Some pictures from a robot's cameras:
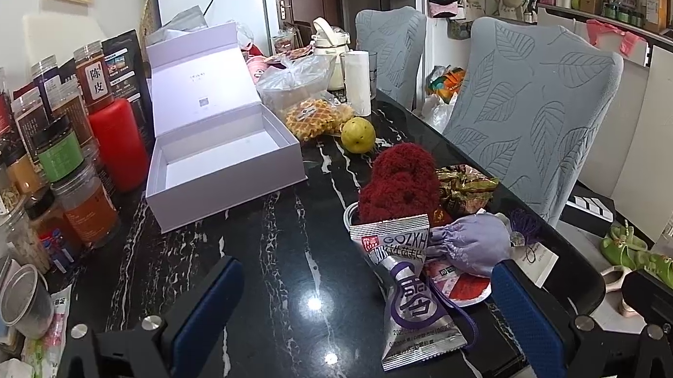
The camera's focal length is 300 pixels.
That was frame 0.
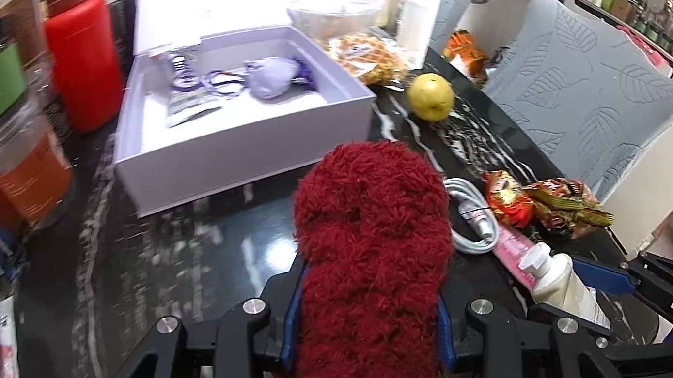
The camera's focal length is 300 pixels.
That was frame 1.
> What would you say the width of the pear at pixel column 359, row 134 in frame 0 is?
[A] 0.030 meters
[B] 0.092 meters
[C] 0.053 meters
C
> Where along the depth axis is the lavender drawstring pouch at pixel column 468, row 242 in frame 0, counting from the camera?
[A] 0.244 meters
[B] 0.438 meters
A
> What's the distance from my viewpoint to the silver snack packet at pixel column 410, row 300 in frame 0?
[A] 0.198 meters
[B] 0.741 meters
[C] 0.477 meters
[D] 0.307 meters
A
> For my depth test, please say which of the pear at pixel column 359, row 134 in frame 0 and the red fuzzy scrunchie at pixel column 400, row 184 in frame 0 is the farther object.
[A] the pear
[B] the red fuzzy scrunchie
A
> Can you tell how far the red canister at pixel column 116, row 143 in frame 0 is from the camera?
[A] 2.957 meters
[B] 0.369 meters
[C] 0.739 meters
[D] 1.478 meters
B
